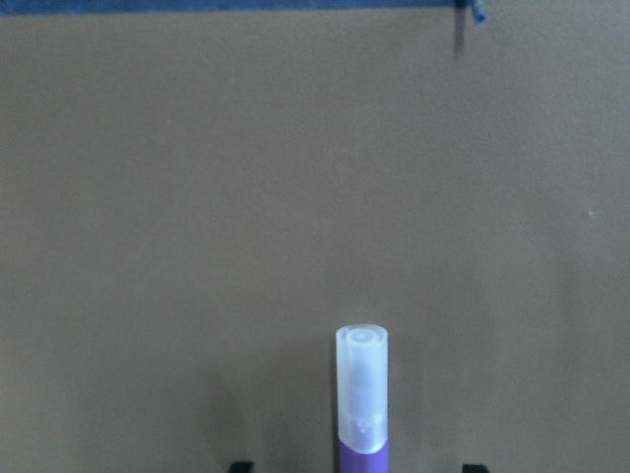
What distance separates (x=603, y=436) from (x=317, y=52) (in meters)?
0.162

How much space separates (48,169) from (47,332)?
0.050m

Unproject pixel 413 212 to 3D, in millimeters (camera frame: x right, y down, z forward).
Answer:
(30, -7, 139)

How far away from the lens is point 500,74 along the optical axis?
13.1 centimetres

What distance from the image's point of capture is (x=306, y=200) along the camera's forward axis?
136mm

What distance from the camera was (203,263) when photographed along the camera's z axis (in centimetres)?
13.8

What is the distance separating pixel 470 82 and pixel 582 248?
2.53 inches

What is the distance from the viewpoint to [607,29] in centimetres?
13.0

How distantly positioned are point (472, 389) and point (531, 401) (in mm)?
21

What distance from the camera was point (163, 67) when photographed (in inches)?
4.94

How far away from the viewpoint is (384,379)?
0.460 feet

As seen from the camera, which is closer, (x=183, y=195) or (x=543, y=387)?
(x=183, y=195)

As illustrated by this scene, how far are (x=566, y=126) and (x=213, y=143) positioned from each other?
0.343ft

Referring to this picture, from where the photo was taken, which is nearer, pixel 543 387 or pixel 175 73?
pixel 175 73

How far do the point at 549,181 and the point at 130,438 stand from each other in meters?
0.157

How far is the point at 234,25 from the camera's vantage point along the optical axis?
0.124 meters

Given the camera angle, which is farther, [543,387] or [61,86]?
[543,387]

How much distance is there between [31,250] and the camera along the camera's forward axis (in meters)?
0.134

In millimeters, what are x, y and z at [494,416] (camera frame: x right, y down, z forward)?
(61, 62, 156)

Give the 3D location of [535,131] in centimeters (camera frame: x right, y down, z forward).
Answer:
(6.5, -3.1, 13.5)

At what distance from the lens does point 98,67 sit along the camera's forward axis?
0.124 meters
